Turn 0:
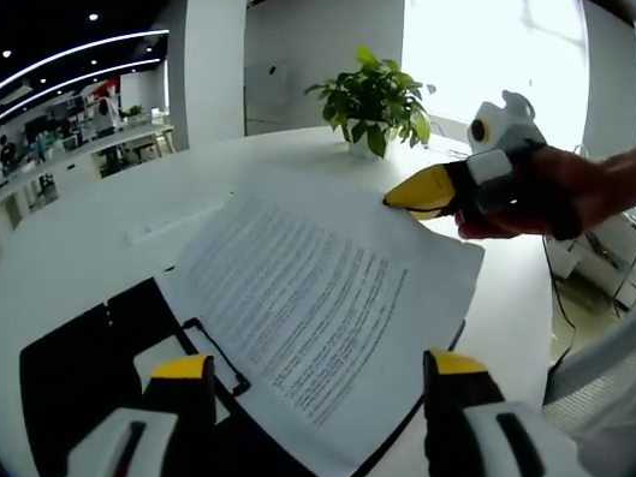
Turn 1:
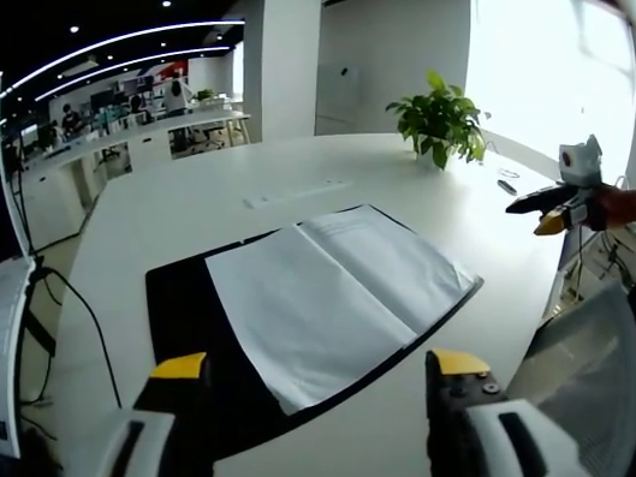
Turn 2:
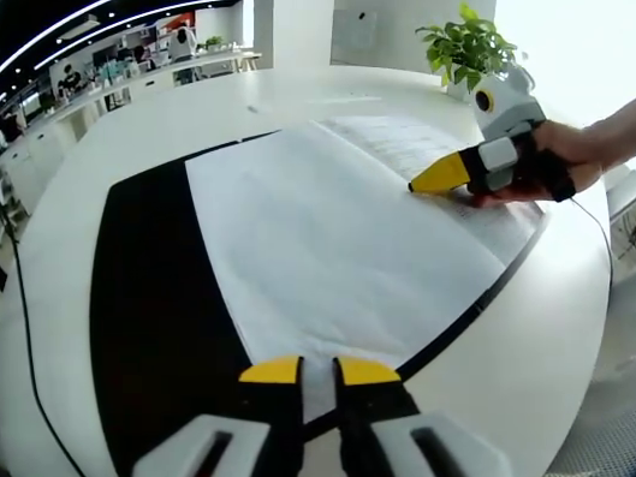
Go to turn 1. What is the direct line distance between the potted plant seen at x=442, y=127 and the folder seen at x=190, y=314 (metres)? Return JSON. {"result_m": 0.9}
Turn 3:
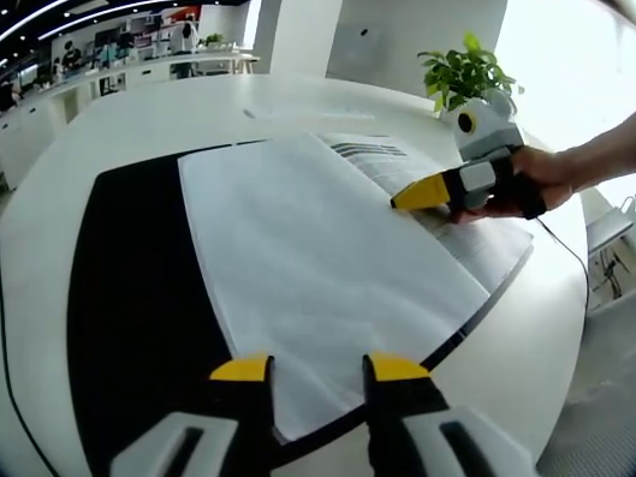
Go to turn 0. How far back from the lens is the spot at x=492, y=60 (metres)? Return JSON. {"result_m": 1.4}
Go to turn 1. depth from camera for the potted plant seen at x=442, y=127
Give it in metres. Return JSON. {"result_m": 0.8}
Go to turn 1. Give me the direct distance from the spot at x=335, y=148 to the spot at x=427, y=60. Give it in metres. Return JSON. {"result_m": 2.2}
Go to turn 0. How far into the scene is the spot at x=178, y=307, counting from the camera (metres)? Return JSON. {"result_m": 0.2}
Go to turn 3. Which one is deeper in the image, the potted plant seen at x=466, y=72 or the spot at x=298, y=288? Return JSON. {"result": "potted plant seen at x=466, y=72"}
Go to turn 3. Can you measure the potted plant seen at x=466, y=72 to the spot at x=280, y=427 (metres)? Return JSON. {"result_m": 0.9}
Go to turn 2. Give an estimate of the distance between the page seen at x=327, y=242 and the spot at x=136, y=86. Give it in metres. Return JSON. {"result_m": 2.3}
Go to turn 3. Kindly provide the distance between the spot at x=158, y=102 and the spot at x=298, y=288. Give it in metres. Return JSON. {"result_m": 0.6}
